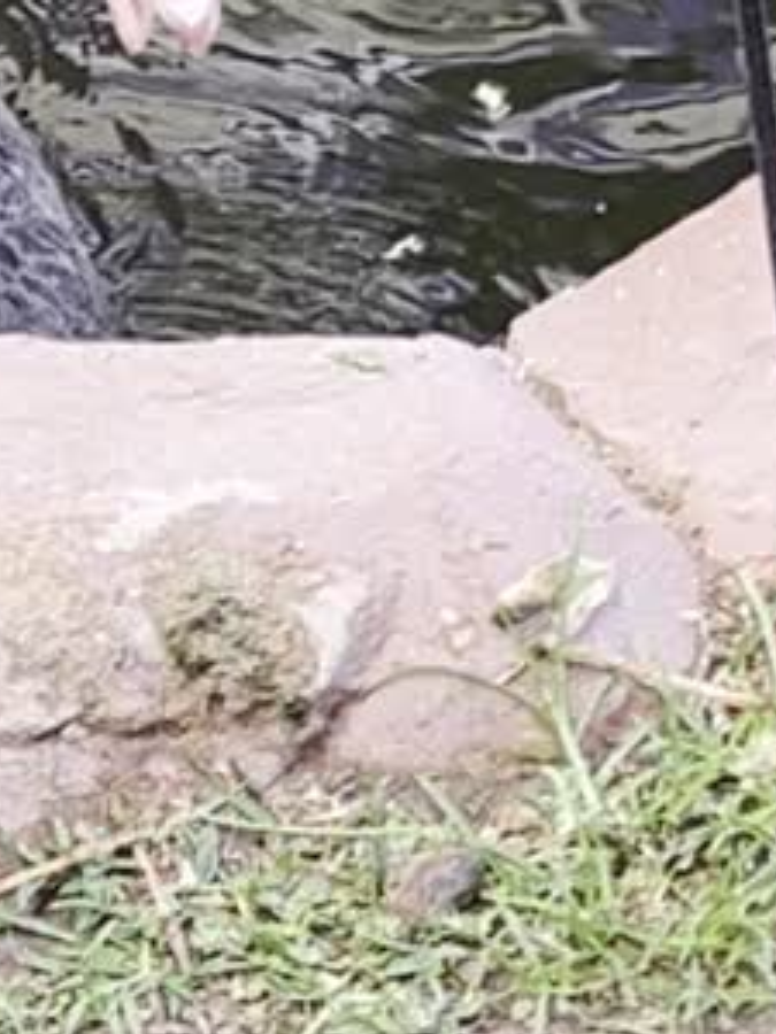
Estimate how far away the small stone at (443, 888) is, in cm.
193.7
